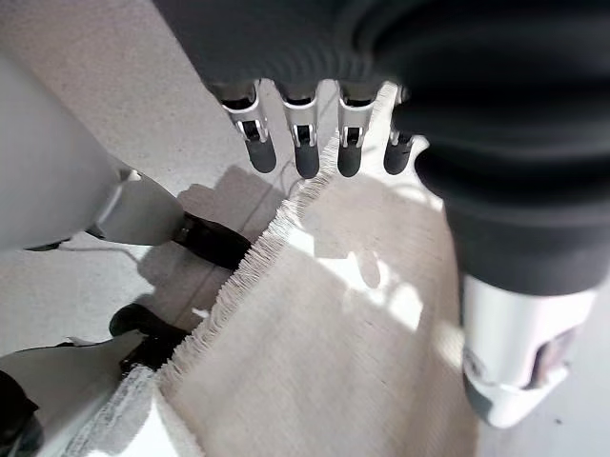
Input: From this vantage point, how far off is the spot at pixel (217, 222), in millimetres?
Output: 620
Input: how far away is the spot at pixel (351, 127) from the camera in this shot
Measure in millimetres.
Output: 158
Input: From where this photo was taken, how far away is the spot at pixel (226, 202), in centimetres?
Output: 62.5
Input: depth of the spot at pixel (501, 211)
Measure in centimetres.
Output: 6.0
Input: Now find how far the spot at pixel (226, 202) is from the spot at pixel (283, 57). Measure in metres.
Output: 0.585
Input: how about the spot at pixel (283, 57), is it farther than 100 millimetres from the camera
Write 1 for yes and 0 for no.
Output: 0
